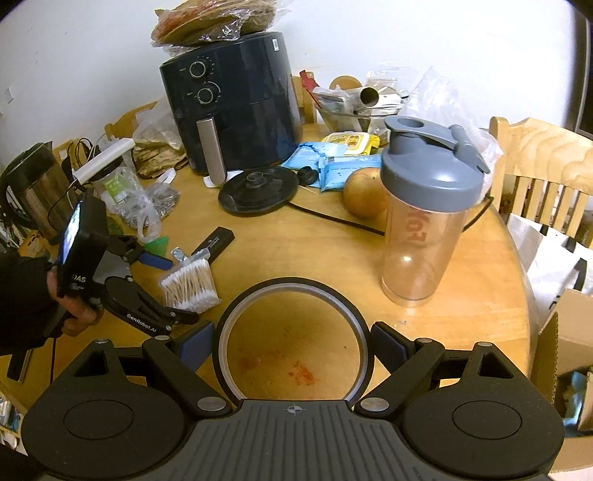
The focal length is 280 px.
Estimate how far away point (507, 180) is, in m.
0.41
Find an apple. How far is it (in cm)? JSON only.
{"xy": [363, 196], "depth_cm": 37.4}
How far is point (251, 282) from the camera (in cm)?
36.3
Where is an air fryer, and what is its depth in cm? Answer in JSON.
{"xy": [229, 103], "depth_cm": 43.8}
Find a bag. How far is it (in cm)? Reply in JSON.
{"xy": [191, 283], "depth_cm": 34.5}
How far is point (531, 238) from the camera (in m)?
0.38
